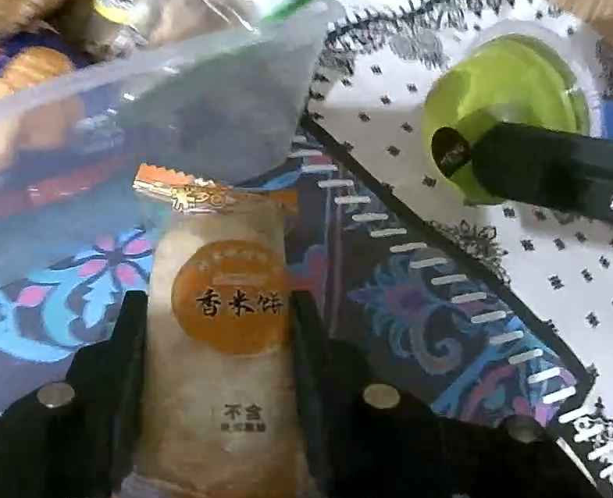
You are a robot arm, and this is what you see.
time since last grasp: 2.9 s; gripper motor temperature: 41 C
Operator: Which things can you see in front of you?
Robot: Snack packet, translucent plastic bin with packaged items, green object, patterned cloth, black gripper fingers
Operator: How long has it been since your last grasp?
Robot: 2.9 s
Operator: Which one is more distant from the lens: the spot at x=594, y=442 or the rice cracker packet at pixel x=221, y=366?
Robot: the spot at x=594, y=442
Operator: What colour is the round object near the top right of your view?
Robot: It is bright lime green.
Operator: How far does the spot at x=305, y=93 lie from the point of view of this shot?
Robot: 16.6 cm
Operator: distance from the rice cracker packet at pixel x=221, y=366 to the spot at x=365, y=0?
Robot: 28.0 cm
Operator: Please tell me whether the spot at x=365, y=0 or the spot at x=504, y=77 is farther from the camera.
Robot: the spot at x=365, y=0
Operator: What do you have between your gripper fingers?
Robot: A wrapped snack packet with Chinese writing on it is between my gripper fingers.
